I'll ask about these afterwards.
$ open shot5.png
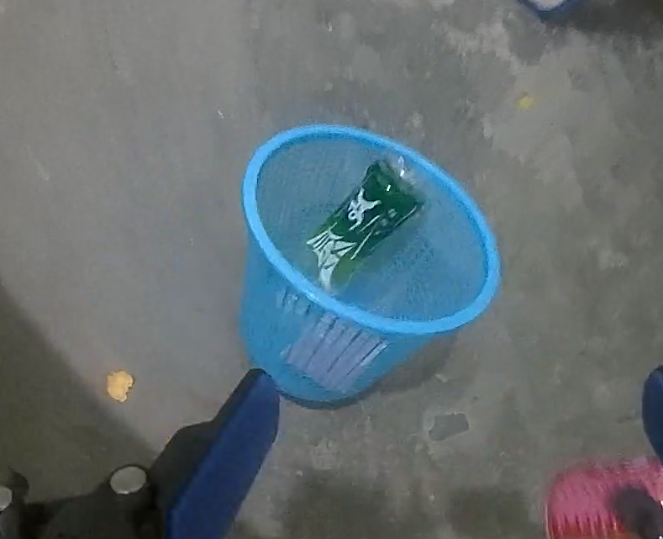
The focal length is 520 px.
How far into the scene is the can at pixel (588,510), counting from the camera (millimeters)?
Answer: 242 mm
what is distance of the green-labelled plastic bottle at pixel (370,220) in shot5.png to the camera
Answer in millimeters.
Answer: 503 mm
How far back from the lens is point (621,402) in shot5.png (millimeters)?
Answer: 779 mm
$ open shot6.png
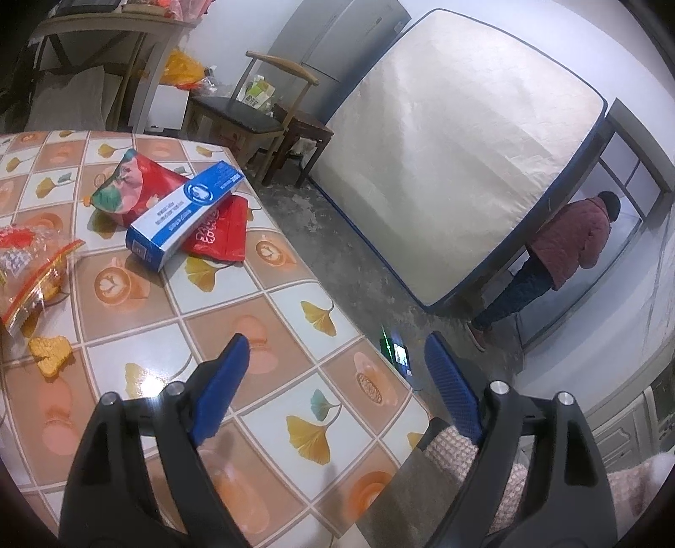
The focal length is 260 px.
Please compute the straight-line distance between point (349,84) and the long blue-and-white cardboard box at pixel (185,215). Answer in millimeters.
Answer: 1966 mm
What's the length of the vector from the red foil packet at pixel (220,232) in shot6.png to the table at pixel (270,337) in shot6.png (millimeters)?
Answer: 148 mm
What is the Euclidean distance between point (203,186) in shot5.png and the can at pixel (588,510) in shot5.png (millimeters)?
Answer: 584 mm
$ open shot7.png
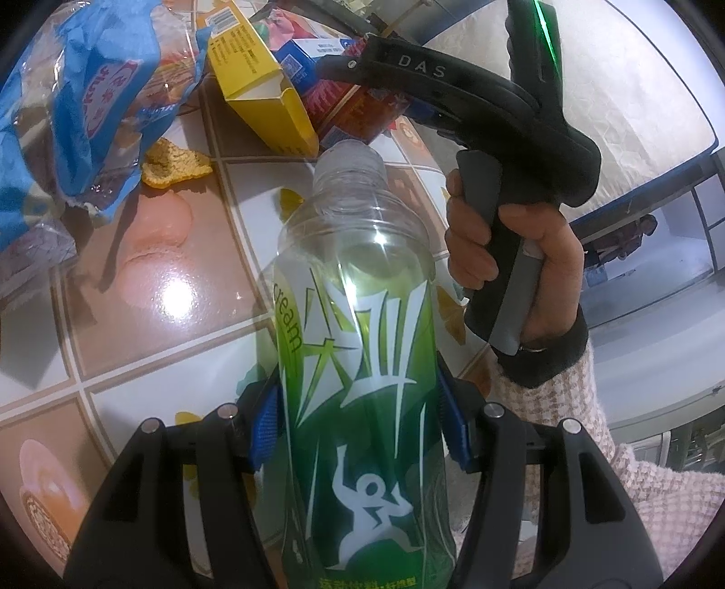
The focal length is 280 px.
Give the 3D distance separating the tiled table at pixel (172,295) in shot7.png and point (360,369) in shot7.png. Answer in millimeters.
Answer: 146 mm
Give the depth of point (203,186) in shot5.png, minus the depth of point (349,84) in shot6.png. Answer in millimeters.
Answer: -945 mm
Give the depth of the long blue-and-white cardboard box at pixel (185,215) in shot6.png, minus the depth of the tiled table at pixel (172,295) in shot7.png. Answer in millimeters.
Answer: 71 mm
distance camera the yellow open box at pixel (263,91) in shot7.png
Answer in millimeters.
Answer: 139 mm
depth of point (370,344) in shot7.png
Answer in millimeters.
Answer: 95 mm
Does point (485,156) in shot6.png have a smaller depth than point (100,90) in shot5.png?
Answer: nope
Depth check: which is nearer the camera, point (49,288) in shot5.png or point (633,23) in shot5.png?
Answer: point (49,288) in shot5.png
